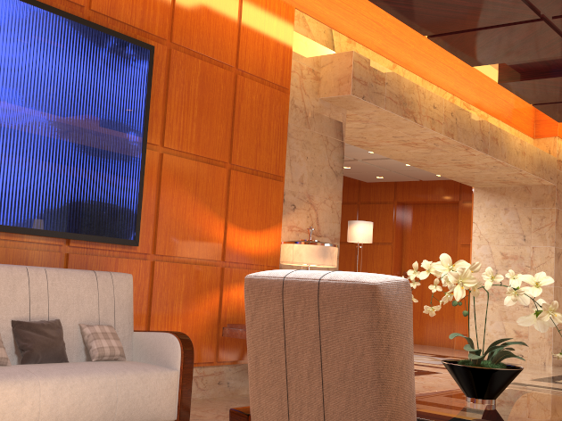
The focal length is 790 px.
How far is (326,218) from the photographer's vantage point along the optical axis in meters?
7.71

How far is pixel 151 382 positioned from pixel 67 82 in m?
1.97

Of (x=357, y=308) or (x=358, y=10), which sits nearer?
(x=357, y=308)

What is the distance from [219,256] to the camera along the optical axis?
20.8 ft

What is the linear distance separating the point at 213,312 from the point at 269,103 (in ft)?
6.24

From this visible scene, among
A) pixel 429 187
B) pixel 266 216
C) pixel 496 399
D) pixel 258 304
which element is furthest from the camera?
pixel 429 187

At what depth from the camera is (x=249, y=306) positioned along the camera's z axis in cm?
215

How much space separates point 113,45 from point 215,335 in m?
2.40

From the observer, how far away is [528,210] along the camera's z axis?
12.6m

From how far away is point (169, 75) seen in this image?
5866 millimetres

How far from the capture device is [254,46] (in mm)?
6720

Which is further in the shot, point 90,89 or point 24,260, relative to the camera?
point 90,89

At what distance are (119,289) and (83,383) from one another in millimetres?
927

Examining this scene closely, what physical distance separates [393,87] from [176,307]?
3522mm

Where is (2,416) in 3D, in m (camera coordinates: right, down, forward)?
(-1.36, 1.01, 3.81)

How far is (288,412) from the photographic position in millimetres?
2020

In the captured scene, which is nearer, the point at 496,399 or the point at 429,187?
the point at 496,399

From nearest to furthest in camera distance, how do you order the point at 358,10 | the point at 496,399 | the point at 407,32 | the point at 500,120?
the point at 496,399
the point at 358,10
the point at 407,32
the point at 500,120

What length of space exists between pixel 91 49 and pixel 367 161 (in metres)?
7.72

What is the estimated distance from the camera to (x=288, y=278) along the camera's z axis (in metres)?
2.02

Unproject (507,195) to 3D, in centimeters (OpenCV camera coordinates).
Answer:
(358, -24, 1280)

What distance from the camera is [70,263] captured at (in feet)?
16.7

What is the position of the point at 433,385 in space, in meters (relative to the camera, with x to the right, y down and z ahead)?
(1.58, 1.82, 8.38)
